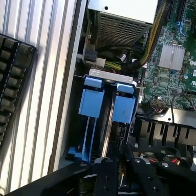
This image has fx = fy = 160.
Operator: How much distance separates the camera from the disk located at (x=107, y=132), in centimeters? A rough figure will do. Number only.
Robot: 17
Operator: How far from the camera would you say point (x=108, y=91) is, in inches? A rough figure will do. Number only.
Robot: 7
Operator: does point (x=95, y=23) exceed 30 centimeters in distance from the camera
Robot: nope
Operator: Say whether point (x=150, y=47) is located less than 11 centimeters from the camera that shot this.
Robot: nope
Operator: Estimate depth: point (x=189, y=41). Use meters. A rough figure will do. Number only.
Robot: 0.30
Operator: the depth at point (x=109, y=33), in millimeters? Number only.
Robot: 197
